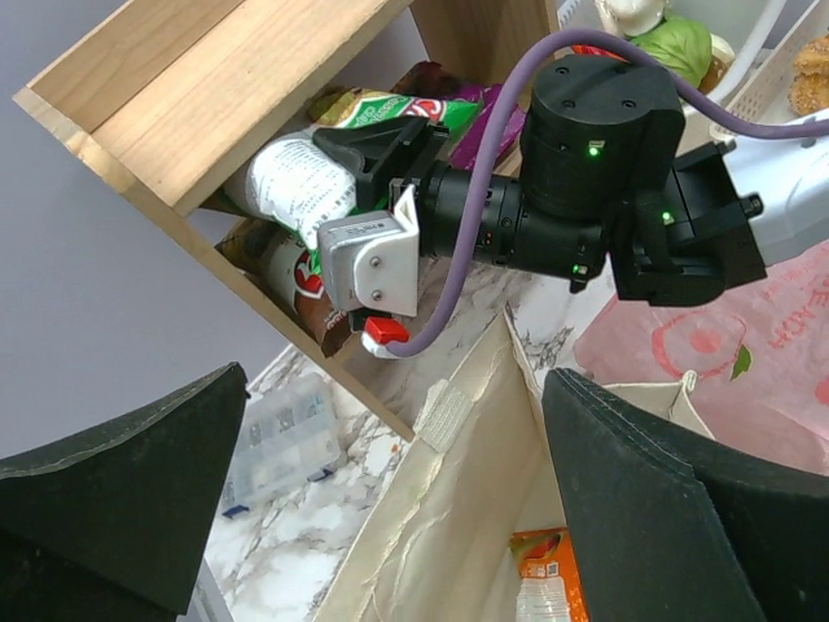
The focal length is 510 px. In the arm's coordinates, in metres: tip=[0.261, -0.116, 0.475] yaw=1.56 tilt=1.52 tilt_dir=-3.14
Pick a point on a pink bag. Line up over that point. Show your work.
Pink bag: at (755, 344)
Where the gripper would land: (584, 597)
Offset right in the image ≈ 0.184 m
Offset up in the image ≈ 0.149 m
Image right, in the arm's axes = (cos(yaw), sin(yaw)) = (cos(1.56), sin(1.56)) = (0.011, 1.000)
Image up, in the arm's axes = (-sin(yaw), cos(yaw)) = (-1.000, 0.011)
Move = offset right · image right + offset up · image up = 0.184 · (0.011, 1.000) + 0.149 · (-1.000, 0.011) = (-0.147, 0.186) m
Goal = tip + move = (0.261, -0.116) + (-0.147, 0.186) = (0.114, 0.070) m
Distance to move = √((-0.147)² + 0.186²) = 0.237 m
Lined up before moving (within 0.02 m)? 0.237 ≥ 0.02, so no
